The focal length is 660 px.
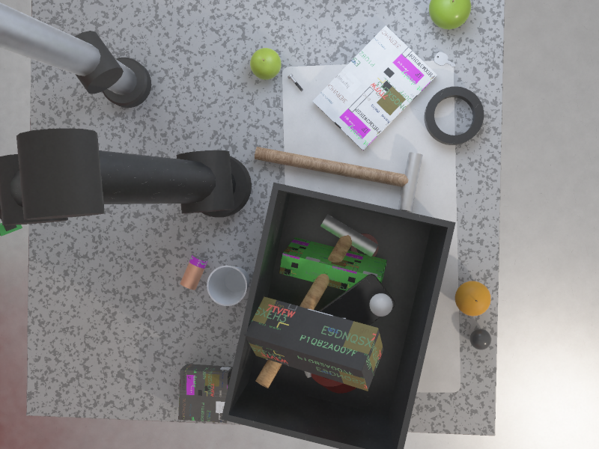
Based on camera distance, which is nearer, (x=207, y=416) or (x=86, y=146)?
(x=86, y=146)

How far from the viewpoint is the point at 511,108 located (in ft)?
6.797

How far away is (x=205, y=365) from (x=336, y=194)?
1.402 ft

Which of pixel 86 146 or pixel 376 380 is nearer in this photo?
pixel 86 146

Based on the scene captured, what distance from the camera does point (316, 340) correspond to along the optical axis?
104.1 cm

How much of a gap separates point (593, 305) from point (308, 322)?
4.433 ft

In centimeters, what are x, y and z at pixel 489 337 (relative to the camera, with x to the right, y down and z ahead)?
(35.6, 21.3, 123.1)

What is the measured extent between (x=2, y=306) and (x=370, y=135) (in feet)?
5.069

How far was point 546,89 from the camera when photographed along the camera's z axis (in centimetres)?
206.3

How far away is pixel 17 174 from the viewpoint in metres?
0.922

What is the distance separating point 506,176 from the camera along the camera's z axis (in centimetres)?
207.6

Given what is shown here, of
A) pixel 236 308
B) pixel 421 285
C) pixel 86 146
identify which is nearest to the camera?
pixel 86 146

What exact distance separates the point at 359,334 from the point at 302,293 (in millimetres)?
272

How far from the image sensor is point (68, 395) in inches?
52.38

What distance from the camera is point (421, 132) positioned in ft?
4.159

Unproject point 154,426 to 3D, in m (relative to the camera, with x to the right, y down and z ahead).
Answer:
(-0.480, 0.671, 2.174)

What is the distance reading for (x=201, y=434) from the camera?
2.162 metres
